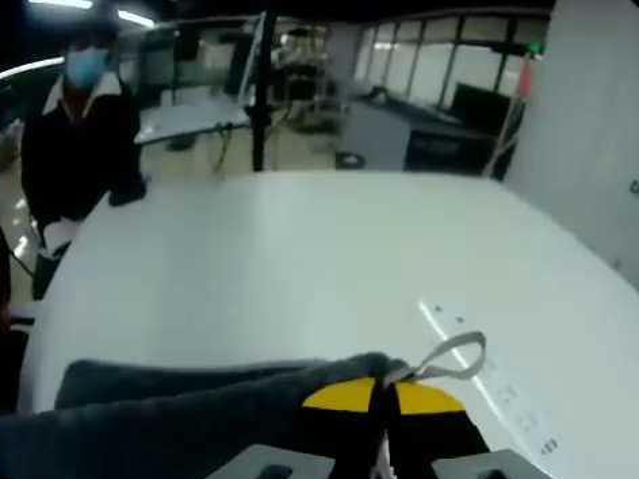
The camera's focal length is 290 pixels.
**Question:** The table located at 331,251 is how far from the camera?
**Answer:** 43.6 centimetres

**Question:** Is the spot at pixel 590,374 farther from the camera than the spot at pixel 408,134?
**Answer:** No

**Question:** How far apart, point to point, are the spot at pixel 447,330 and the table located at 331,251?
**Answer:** 20.7 centimetres

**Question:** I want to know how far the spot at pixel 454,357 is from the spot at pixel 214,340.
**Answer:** 26.7 centimetres

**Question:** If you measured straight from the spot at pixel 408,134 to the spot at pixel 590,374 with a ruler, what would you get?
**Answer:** 201.2 centimetres

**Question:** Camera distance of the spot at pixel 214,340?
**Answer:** 28.5 centimetres

